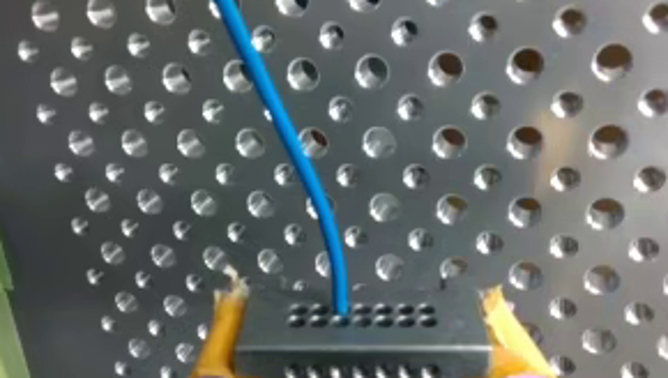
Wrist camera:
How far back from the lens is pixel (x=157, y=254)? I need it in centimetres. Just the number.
24
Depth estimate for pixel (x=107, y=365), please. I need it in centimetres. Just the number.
27
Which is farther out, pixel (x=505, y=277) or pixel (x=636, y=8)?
pixel (x=505, y=277)
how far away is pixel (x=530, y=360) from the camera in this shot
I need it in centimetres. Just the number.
11
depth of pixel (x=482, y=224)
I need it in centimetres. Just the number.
19
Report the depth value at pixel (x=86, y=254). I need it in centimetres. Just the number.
25
